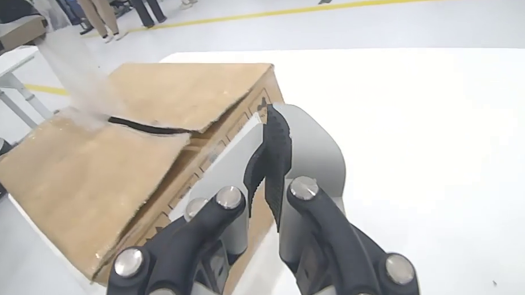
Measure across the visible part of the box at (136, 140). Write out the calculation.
Real size ≈ 23.0 cm
Endpoints: (42, 231), (216, 64)
Size in pixels = √((216 − 42)² + (231 − 64)²) = 241 px
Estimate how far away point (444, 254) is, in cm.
25.3
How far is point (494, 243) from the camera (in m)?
0.245
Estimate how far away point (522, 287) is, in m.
0.213
